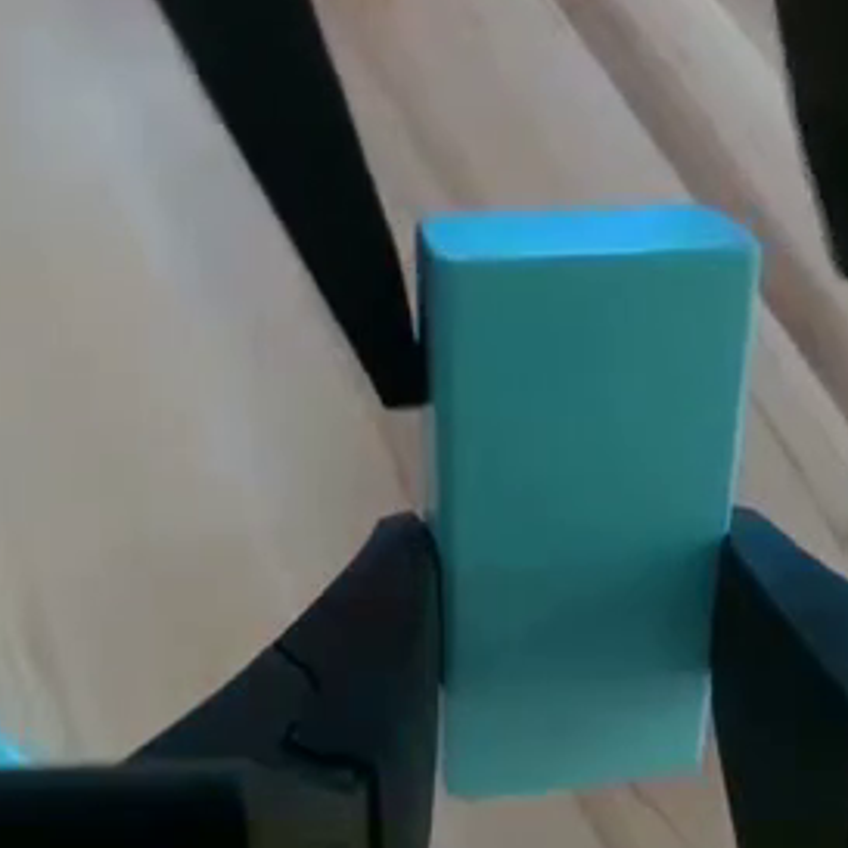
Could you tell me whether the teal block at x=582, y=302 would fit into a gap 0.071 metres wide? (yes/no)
yes
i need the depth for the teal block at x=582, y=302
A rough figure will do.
0.09 metres
